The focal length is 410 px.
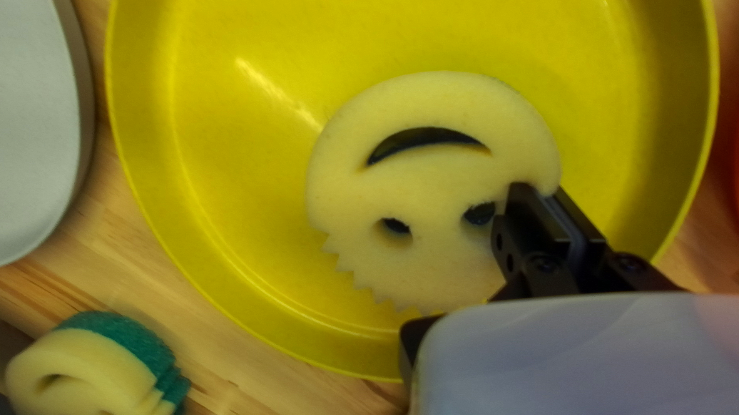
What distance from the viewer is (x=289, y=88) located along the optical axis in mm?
192

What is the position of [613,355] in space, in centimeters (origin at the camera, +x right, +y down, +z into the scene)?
(4.0, 2.2, 6.7)

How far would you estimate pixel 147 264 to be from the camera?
0.252 m

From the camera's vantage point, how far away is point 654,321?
72 millimetres

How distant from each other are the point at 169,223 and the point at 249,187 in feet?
0.150

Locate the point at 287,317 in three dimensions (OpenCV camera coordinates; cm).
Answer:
(-4.5, 5.8, 23.5)

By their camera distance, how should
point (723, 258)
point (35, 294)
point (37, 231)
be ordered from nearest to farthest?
point (723, 258) < point (37, 231) < point (35, 294)

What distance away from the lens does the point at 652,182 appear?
17.4 centimetres

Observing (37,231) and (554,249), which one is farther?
(37,231)

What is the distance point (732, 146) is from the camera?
17.1cm

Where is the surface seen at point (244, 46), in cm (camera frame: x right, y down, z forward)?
(-5.6, -7.9, 18.8)

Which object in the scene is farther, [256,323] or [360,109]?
[256,323]

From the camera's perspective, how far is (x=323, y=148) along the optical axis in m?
0.153

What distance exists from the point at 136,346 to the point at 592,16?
302mm

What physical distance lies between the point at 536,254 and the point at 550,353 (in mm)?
51

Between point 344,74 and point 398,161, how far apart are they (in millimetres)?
60

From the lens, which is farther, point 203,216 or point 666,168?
point 203,216

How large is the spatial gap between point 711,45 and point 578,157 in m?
0.058

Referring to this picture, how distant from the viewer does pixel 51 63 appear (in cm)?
20.8

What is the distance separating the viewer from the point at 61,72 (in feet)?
0.687

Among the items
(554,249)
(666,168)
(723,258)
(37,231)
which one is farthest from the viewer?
(37,231)

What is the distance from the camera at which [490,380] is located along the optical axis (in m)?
0.066

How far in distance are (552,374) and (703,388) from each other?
0.021 meters
